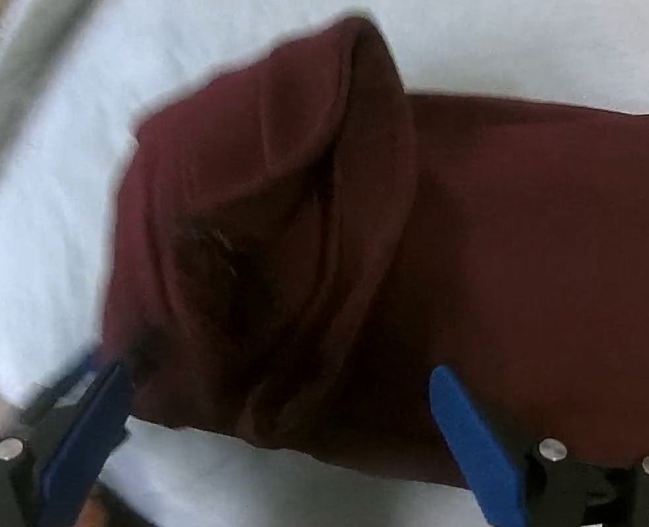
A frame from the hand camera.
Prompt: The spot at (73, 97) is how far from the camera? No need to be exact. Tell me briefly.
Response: It's roughly 44 centimeters from the lens.

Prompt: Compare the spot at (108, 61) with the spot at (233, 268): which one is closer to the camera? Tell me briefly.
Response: The spot at (233, 268) is nearer.

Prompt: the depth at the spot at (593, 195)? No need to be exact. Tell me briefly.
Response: The depth is 16 centimeters.

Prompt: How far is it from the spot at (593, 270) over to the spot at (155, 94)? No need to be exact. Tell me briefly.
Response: ~38 centimeters

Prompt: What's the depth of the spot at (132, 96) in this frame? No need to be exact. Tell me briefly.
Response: Estimated at 36 centimeters.

